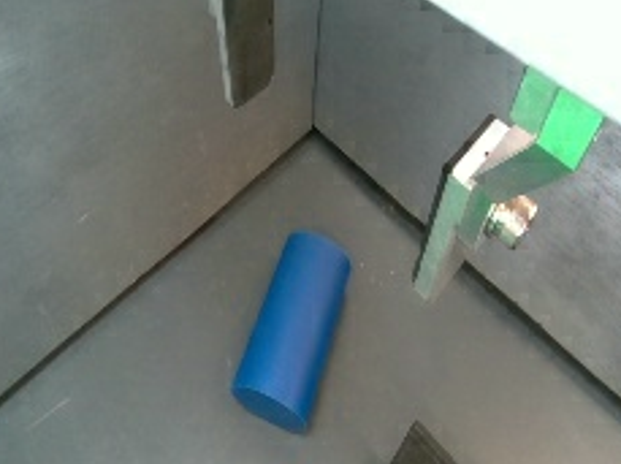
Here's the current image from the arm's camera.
1. What's the actual width across the peg at pixel (x=296, y=329)?
Approx. 5.1 cm
